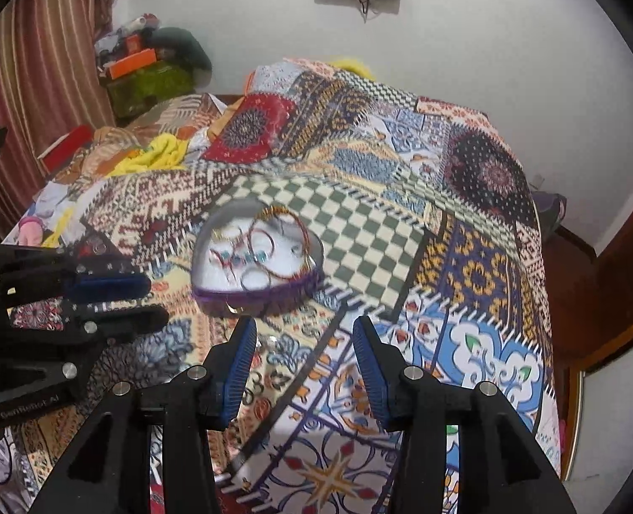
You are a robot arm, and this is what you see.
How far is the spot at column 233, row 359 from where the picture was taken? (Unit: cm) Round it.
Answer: It's roughly 8 cm from the lens.
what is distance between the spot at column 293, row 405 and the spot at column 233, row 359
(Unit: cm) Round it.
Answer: Looks like 9 cm.
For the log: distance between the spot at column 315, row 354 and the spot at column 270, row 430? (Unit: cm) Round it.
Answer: They're about 6 cm apart.
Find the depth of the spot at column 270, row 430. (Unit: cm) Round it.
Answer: I'd say 13 cm.
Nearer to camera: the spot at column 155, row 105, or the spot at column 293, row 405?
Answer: The nearer one is the spot at column 293, row 405.
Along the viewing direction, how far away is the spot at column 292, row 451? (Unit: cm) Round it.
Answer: 12 cm.
